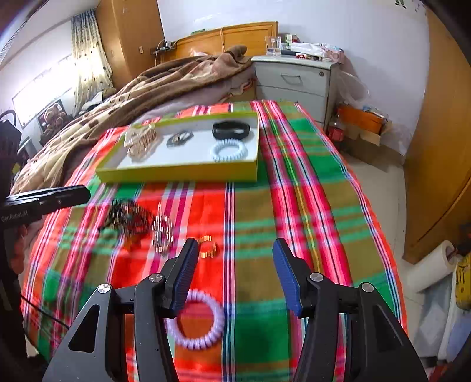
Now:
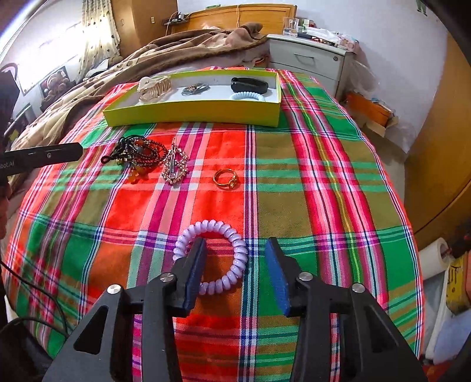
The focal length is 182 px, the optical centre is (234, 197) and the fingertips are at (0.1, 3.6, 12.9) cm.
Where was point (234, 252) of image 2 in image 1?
[214, 317]
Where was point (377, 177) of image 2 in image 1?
[360, 221]
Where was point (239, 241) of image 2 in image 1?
[217, 308]
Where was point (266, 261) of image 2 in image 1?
[241, 322]
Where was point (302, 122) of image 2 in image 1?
[283, 171]
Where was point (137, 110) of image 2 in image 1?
[125, 172]
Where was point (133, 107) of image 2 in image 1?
[120, 169]
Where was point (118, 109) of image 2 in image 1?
[108, 171]
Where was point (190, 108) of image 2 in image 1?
[173, 172]
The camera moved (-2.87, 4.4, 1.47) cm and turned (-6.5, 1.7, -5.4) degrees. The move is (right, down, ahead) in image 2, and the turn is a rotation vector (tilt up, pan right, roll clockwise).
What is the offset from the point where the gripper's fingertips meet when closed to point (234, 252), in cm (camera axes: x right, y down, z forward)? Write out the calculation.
Match in image 1: (214, 317)
Lens distortion: too large to triangulate
Depth ≈ 11.9 cm
Right of the camera = (x − centre x) × depth ÷ focal length = (234 − 234) × 11.9 ÷ 182 = 0.0 cm
Down from the camera = (y − centre y) × depth ÷ focal length = (252 − 197) × 11.9 ÷ 182 = 3.6 cm
Offset = (right, down, depth) − fingertips = (0.0, 3.6, 11.9) − (0.1, 3.6, 12.9) = (-0.1, 0.0, -1.0) cm
Would closing now pinch that exact spot? yes
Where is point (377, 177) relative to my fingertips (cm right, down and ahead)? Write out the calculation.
Match in image 1: (360, 221)
Lens distortion: too large to triangulate
Depth ≈ 15.9 cm
Right of the camera ≈ 16.4 cm
Down from the camera ≈ -2.3 cm
Offset = (right, down, depth) − fingertips = (16.4, -2.3, 15.9) − (0.1, 3.6, 12.9) = (16.3, -5.9, 3.0) cm
Would closing now pinch that exact spot? no
